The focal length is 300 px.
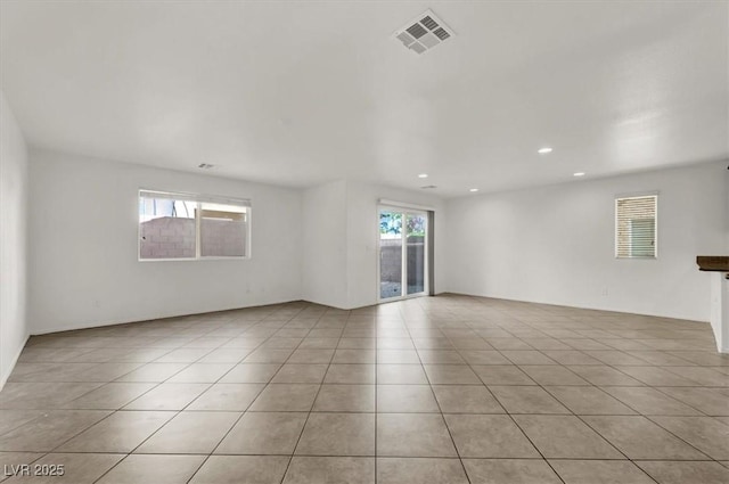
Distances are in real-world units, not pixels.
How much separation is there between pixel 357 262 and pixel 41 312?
15.8 ft

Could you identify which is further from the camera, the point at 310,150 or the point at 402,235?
the point at 402,235

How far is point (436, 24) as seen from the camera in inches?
71.2

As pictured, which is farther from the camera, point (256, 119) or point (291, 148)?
point (291, 148)

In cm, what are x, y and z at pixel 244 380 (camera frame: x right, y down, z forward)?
(-111, 128, 276)

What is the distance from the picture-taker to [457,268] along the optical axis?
8109mm

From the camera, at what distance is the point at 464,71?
2.32m

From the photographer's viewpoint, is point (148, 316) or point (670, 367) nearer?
point (670, 367)

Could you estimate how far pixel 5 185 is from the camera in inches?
111

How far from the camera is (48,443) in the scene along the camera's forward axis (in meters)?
1.87

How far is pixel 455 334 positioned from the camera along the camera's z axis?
426cm

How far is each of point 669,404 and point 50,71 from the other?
5480 mm

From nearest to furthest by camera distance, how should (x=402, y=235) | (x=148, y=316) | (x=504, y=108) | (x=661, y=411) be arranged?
(x=661, y=411)
(x=504, y=108)
(x=148, y=316)
(x=402, y=235)

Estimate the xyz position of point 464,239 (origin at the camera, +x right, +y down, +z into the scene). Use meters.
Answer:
(2.65, -0.06, 7.95)

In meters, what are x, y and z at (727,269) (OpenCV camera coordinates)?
(4.00, 0.30, 3.29)

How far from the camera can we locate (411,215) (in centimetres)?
748

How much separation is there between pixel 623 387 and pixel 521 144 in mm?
2914

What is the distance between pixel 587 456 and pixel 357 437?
1362mm

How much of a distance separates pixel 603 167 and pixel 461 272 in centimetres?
387

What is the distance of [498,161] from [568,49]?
9.18 feet

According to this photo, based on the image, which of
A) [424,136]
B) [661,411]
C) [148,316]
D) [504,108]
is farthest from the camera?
[148,316]

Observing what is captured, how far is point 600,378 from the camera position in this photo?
2.78m

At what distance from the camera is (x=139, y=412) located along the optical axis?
223cm
